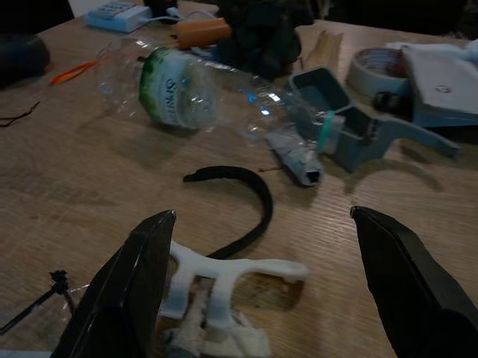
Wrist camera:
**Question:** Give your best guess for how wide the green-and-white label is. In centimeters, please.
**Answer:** about 7.2 cm

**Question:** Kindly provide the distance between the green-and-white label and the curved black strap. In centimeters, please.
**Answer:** about 12.8 cm

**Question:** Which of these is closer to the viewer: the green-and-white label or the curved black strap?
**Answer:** the curved black strap

